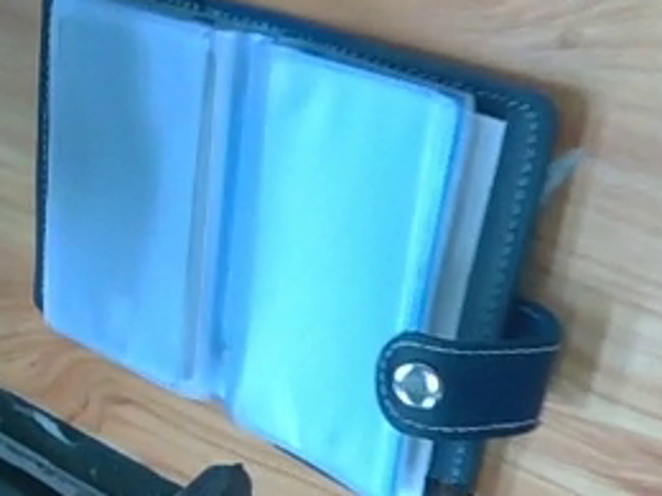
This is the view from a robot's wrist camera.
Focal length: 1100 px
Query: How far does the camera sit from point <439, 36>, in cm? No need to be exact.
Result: 24
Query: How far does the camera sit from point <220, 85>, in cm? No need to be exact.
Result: 26
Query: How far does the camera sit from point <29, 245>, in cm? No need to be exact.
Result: 34
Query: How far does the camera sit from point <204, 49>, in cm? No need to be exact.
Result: 26
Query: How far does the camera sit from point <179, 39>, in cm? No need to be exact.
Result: 27
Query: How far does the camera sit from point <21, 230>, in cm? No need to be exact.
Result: 34
